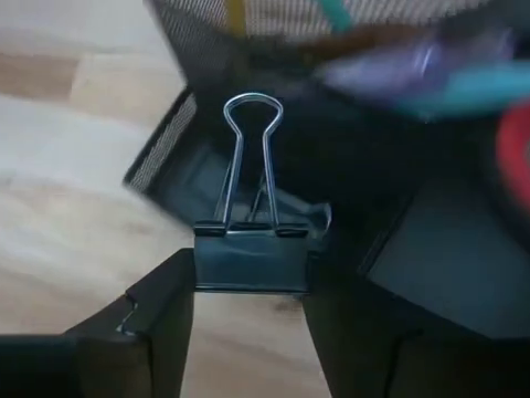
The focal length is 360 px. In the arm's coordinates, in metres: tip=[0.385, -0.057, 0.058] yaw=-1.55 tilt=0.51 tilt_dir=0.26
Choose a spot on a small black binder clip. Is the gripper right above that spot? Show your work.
Small black binder clip: at (251, 254)
Spot straight below the gripper: (248, 261)
Gap right in the picture ≈ 0.001 m
Gap up in the picture ≈ 0.002 m
Picture right, in the arm's axes = (cos(yaw), sin(yaw)) = (cos(-1.55), sin(-1.55)) = (0.021, -1.000)
Picture up, in the arm's axes = (-sin(yaw), cos(yaw)) = (1.000, 0.021)
Move = gap right × picture right + gap up × picture up = 0.001 × (0.021, -1.000) + 0.002 × (1.000, 0.021) = (0.002, -0.001) m
New position = tip + move = (0.385, -0.057) + (0.002, -0.001) = (0.387, -0.058) m
Distance to move = √(0.002² + (-0.001)²) = 0.002 m
Lined up (within 0.02 m)? 0.002 < 0.02, so yes
